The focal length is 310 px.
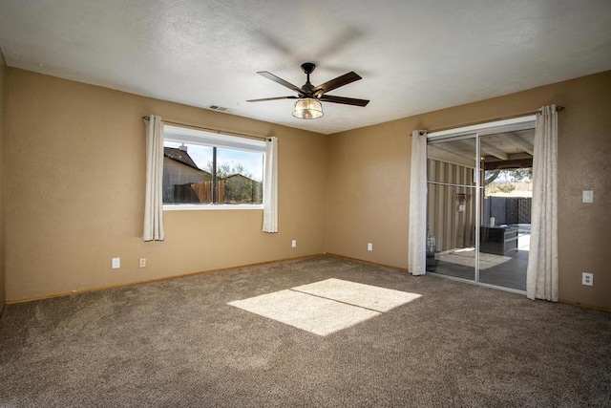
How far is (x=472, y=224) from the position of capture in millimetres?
4328

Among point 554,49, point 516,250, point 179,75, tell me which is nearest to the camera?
point 554,49

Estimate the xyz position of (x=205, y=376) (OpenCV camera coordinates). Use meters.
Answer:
(-0.64, 1.10, 1.95)

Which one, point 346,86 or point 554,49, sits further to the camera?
point 346,86

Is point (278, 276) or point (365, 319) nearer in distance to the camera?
point (365, 319)

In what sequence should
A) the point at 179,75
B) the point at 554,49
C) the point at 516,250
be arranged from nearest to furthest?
the point at 554,49 → the point at 179,75 → the point at 516,250

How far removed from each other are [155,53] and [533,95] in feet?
13.9

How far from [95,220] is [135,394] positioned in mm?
2676

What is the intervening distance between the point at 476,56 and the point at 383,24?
113cm

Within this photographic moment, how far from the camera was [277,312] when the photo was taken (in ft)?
10.1

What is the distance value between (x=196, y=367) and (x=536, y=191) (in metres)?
3.93

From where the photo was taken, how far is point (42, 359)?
2129mm

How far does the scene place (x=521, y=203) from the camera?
12.9ft

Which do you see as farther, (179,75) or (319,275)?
(319,275)

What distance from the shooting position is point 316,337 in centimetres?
253

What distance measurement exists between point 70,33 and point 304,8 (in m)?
1.99

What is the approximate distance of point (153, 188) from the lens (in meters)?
4.00

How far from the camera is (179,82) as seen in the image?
360cm

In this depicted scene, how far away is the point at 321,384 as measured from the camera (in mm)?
1886

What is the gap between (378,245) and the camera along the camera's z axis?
5324 mm

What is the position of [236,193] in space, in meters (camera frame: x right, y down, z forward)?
(-1.15, -0.17, 5.08)

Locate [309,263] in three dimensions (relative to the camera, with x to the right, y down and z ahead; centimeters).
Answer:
(8, 105, 540)

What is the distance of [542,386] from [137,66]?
14.1 feet
